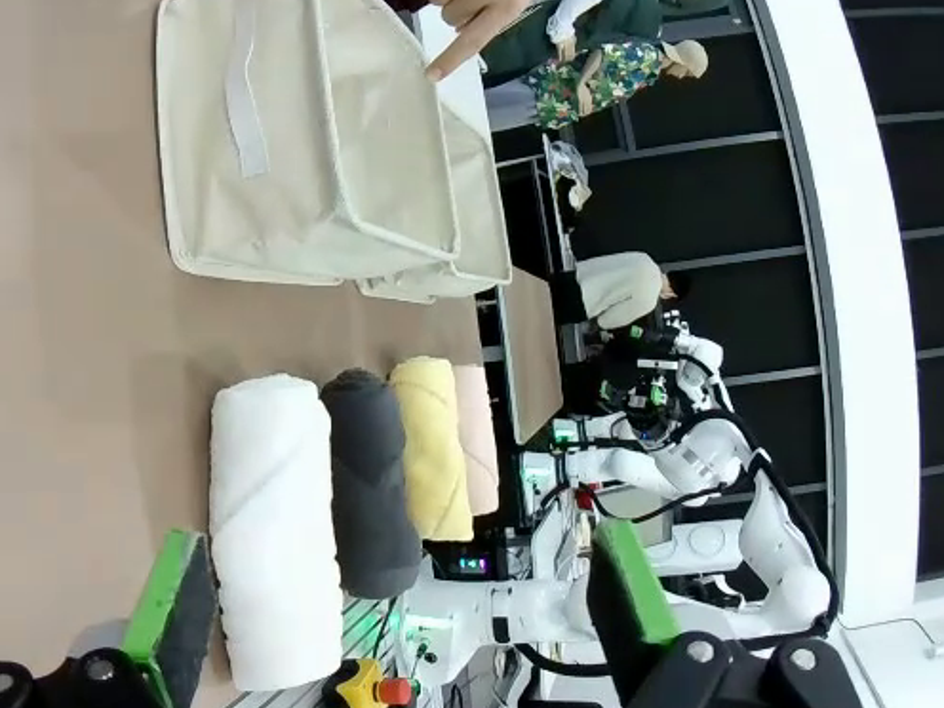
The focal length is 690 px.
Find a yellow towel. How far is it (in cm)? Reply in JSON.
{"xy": [423, 379], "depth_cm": 78.3}
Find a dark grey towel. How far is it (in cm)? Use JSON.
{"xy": [377, 535], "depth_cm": 59.1}
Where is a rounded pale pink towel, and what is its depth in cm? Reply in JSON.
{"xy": [482, 446], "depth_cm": 94.0}
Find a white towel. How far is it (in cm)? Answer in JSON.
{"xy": [271, 474], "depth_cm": 43.4}
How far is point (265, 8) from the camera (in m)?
0.429
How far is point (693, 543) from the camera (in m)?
3.854
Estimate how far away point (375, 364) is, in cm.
79.2
